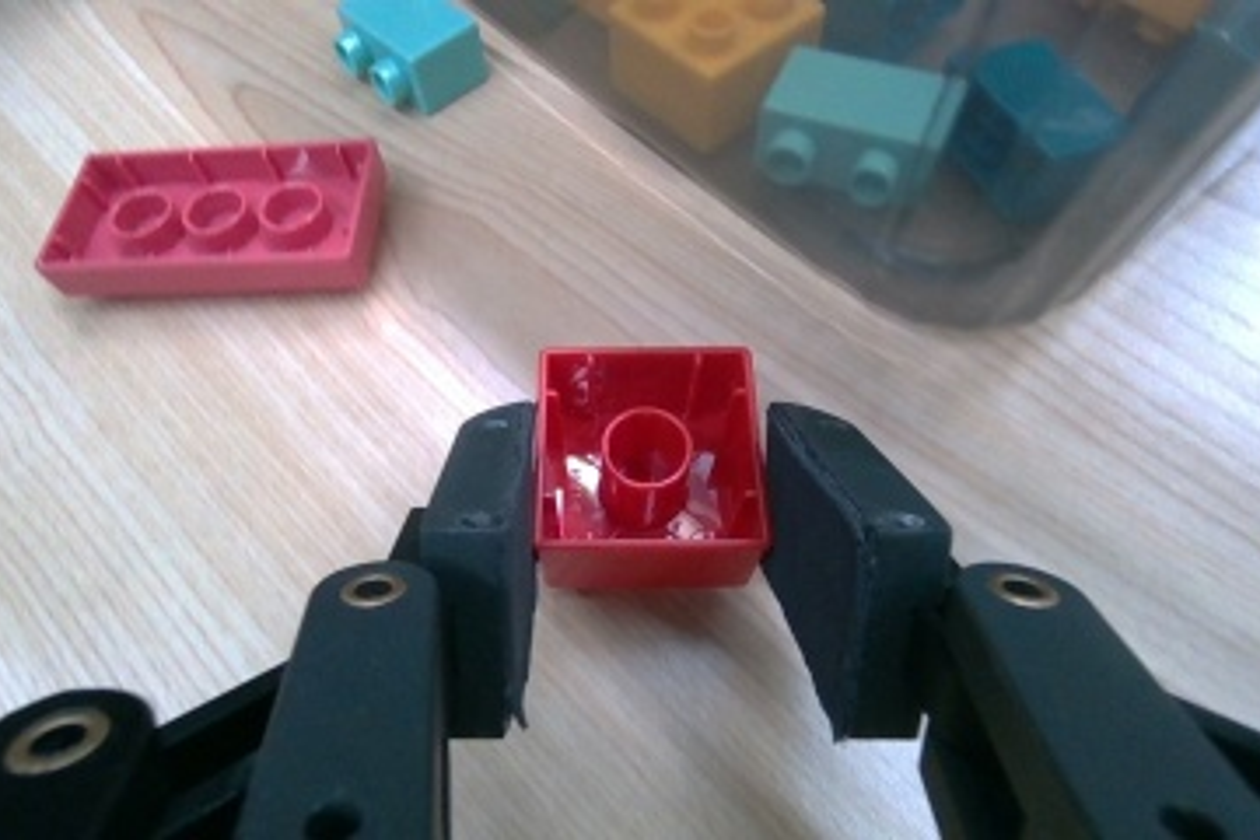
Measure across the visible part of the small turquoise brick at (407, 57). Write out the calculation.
Physical size ≈ 3.4 cm
Edge pixels: (341, 57), (484, 57)
Size in the image = 484 - 341 = 143 px
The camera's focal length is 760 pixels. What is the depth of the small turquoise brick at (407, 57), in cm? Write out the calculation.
Depth = focal length · physical size / size in the image = 760 · 3.4 / 143 = 18.1 cm
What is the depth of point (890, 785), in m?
0.10
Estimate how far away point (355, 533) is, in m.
0.13
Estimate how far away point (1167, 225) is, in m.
0.15
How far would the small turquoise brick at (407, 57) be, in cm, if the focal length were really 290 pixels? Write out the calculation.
Depth = focal length · physical size / size in the image = 290 · 3.4 / 143 = 6.9 cm
